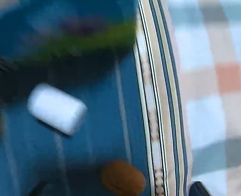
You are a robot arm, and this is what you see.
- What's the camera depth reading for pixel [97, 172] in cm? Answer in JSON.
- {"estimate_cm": 17}
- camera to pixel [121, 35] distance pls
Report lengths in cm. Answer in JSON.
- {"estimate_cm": 15}
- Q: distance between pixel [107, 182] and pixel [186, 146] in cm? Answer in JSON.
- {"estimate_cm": 8}
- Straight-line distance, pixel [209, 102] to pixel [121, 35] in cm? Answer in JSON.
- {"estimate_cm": 10}
